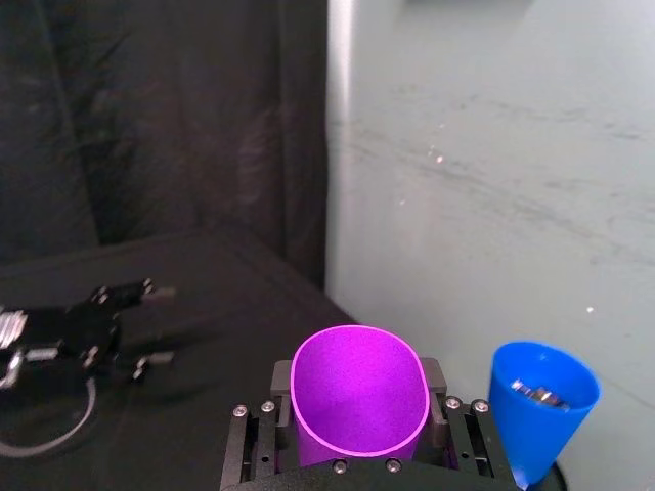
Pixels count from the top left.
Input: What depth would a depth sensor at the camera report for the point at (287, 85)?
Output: approx. 0.818 meters
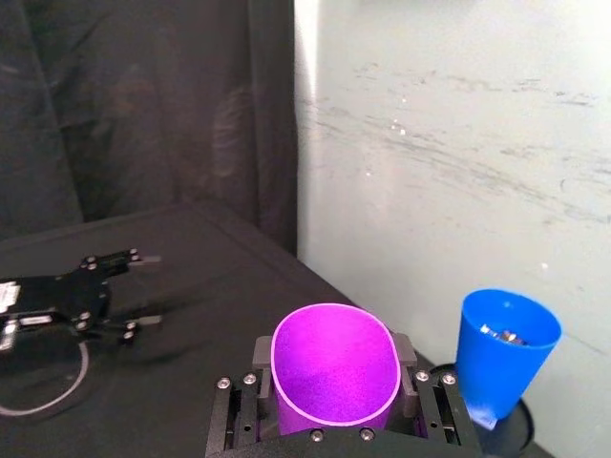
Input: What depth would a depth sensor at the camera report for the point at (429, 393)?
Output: approx. 0.135 meters
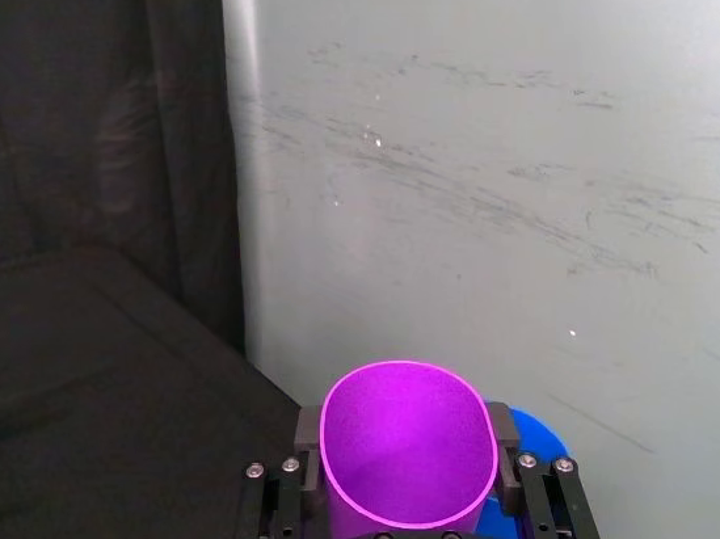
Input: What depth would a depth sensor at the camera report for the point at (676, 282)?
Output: approx. 0.461 meters
